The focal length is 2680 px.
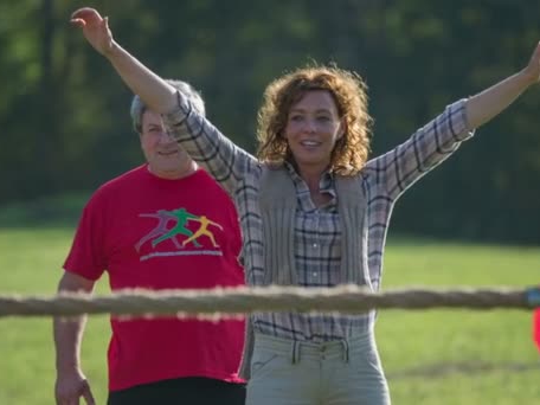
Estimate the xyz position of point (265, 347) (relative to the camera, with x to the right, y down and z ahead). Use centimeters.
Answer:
(-1, 49, 909)

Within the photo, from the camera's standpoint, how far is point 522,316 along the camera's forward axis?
3772 cm

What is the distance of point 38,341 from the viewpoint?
32961 millimetres

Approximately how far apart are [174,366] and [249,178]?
4.93 feet

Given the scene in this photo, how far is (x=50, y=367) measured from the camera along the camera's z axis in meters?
28.2

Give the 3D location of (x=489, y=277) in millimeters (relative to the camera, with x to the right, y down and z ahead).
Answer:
(4039, 1383, 49219)

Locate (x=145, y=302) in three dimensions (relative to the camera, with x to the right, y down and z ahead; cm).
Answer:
(-30, 24, 644)

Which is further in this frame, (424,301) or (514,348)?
(514,348)

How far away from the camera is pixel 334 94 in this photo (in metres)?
9.62

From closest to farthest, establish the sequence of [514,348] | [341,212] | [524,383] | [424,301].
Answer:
[424,301] < [341,212] < [524,383] < [514,348]

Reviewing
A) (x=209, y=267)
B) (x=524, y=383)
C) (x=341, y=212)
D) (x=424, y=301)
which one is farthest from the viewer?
(x=524, y=383)

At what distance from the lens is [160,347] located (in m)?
10.8

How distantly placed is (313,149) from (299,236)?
1.34ft

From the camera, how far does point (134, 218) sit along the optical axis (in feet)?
36.3

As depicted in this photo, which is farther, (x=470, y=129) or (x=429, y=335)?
(x=429, y=335)

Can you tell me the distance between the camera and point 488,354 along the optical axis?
2964 centimetres

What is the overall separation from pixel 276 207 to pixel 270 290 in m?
2.54

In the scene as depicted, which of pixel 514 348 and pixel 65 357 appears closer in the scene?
pixel 65 357

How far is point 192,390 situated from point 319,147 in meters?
1.72

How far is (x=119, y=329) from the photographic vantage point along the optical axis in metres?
11.0

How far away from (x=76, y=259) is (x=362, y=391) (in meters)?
2.34

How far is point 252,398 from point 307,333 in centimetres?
32

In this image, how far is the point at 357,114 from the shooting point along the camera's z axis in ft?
32.2
